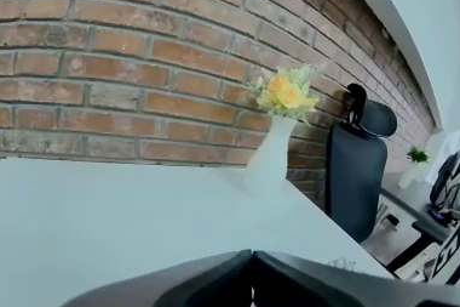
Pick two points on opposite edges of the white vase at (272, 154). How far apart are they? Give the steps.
Actual size: about 8.2 cm
Edge pixels: (254, 151), (287, 158)
Apparent size = sqrt((287 - 254)^2 + (158 - 151)^2) = 34 px
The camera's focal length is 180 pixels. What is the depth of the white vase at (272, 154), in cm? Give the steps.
Distance from the camera = focal length * actual size / apparent size = 180 * 8.2 / 34 = 43.4 cm
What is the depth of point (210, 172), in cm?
49.3
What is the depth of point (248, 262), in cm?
9.7
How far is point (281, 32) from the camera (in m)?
0.435
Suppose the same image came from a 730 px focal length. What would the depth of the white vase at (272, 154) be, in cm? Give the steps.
Distance from the camera = focal length * actual size / apparent size = 730 * 8.2 / 34 = 176.1 cm
